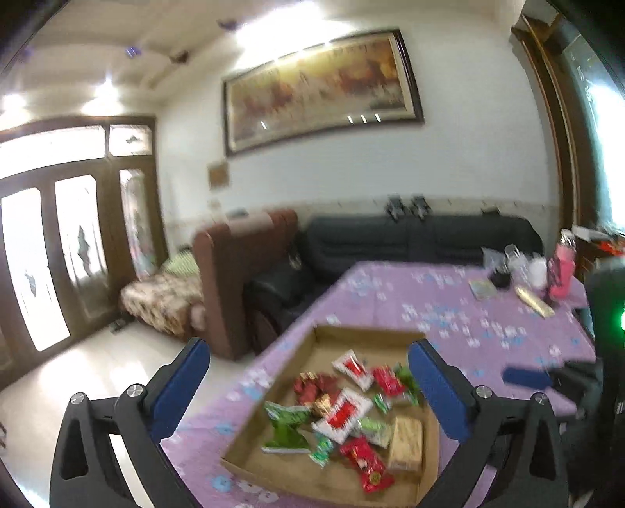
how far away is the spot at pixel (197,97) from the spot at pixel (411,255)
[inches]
116.4 inches
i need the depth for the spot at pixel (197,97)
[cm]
216.3 centimetres
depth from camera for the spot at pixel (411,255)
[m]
1.488 metres
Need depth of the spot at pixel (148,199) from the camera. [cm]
257.4 centimetres
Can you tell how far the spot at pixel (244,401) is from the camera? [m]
0.290 metres
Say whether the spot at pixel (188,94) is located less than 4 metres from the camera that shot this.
yes
